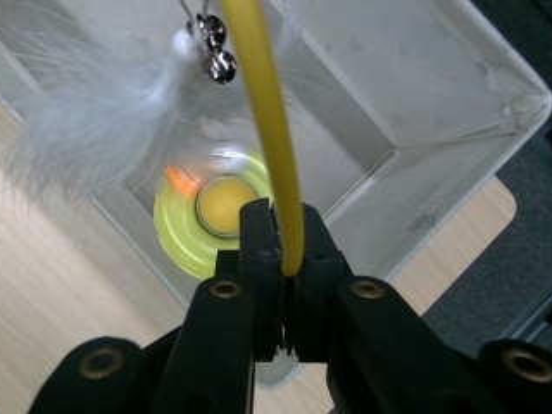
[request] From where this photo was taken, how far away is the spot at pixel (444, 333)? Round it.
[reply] Approximately 46 inches
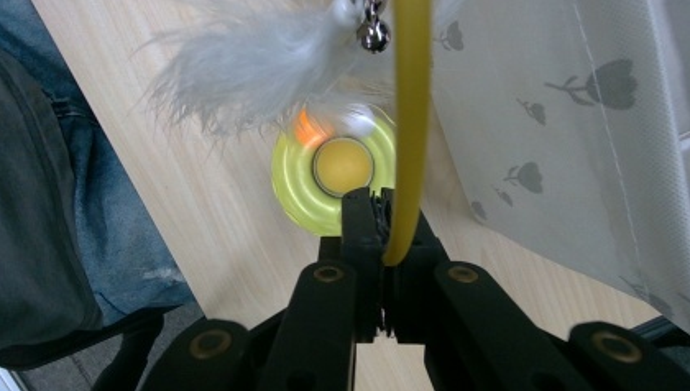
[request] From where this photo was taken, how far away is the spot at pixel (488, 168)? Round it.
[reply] Approximately 10 inches
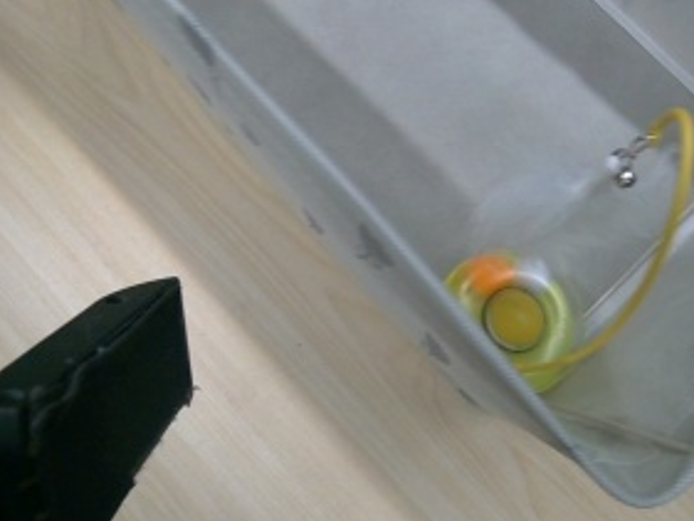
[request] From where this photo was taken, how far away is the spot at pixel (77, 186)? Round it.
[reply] Approximately 16 inches
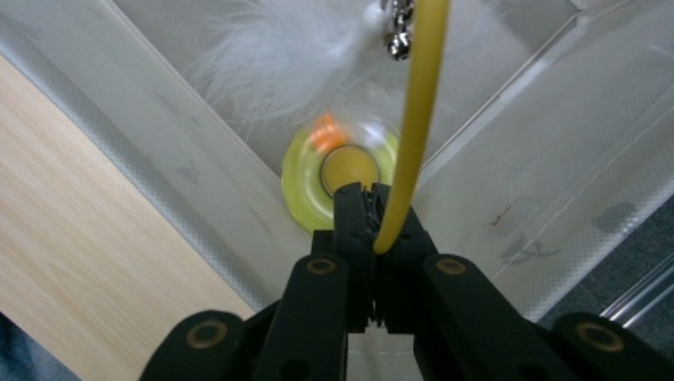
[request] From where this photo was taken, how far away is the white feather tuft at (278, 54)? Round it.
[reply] Approximately 11 inches
